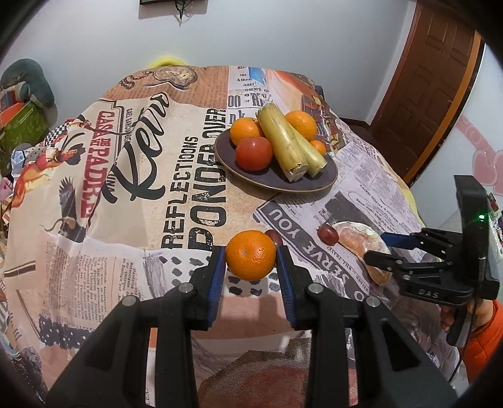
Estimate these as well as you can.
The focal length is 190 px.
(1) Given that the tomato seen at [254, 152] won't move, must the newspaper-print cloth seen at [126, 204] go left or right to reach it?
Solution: right
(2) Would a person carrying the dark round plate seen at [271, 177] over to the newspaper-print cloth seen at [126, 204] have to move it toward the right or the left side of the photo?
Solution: left
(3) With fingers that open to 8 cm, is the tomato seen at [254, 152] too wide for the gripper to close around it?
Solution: nope
